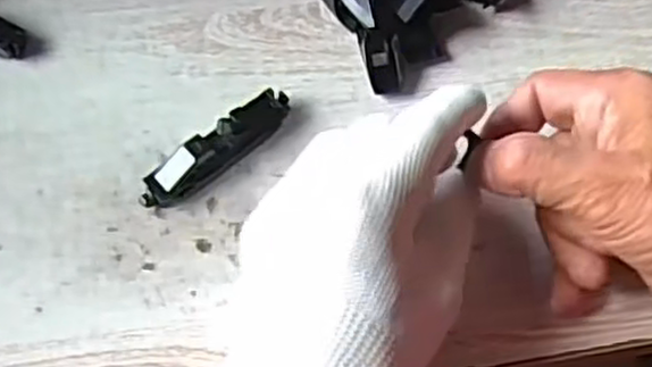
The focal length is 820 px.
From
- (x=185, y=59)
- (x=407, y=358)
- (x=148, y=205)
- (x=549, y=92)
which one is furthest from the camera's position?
(x=185, y=59)

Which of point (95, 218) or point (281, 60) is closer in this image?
point (95, 218)

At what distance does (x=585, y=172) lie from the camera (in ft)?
0.981

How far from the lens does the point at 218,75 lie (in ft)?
1.357

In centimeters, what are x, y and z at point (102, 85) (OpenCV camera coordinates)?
(-10.9, -4.8, 40.7)

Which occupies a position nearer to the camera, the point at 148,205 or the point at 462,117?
the point at 462,117

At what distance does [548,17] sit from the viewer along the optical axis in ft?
1.420

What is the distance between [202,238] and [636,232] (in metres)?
0.186

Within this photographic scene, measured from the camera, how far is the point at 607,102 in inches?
12.62

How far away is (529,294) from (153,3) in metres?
0.240

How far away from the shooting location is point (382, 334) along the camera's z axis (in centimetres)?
28.9

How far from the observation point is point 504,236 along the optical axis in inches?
14.85

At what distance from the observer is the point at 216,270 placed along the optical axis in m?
0.367

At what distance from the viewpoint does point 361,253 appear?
0.942 feet

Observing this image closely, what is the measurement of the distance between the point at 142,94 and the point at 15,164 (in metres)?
0.067

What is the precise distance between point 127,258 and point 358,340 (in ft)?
0.433

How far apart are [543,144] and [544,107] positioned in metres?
0.045

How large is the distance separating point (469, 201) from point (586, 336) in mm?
85

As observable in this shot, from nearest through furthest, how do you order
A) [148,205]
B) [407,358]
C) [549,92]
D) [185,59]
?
[407,358] < [549,92] < [148,205] < [185,59]

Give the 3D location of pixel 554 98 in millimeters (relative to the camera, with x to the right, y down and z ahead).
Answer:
(95, -35, 341)

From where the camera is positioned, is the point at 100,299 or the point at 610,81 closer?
the point at 610,81

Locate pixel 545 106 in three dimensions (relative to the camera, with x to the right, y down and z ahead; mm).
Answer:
(92, -32, 344)

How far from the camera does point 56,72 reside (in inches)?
16.12
